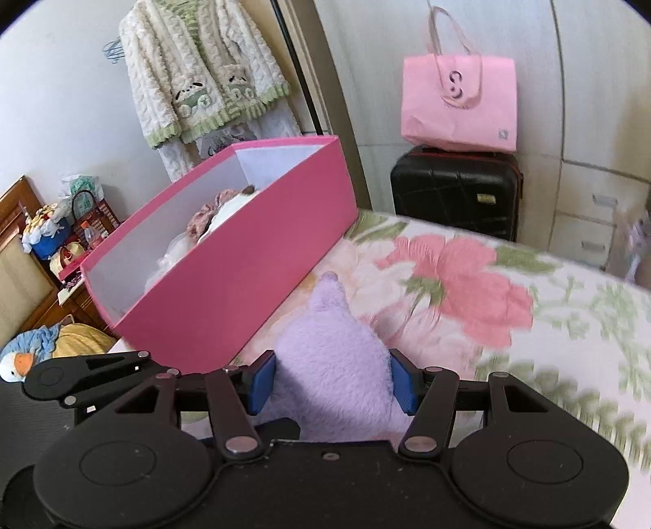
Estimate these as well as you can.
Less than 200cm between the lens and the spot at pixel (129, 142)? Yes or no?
yes
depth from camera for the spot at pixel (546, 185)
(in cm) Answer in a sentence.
The spot at pixel (546, 185) lies at roughly 72.5cm from the camera.
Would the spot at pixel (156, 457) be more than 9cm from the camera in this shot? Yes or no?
no
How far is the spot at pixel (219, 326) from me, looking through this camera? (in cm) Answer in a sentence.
In camera coordinates, the spot at pixel (219, 326) has a depth of 24.5cm.
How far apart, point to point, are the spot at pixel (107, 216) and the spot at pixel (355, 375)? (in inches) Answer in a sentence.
The vector from the spot at pixel (107, 216) to the spot at pixel (355, 375) has a length of 52.8in.
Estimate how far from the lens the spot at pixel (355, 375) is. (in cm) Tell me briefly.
The spot at pixel (355, 375) sits 12.2cm from the camera.
